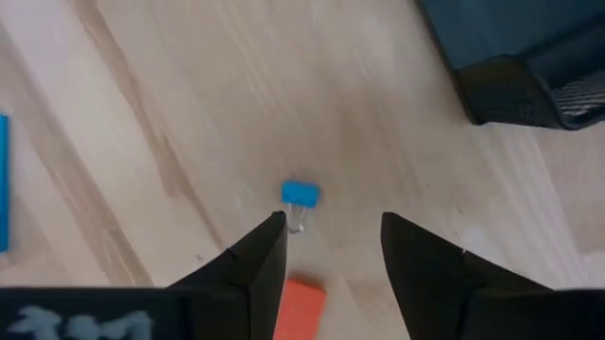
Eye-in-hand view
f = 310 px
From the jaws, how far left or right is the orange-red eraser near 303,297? 1.0cm to the left.
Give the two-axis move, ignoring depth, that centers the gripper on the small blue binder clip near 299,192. 1.3cm to the left, 0.1cm up.
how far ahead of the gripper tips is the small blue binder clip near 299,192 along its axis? Roughly 2.6cm.
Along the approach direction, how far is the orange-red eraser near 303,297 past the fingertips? Roughly 1.3cm.
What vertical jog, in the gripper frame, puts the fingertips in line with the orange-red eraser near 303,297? 4.6cm down.
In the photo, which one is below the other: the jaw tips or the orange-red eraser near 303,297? The orange-red eraser near 303,297.
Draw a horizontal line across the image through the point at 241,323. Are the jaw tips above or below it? Above.
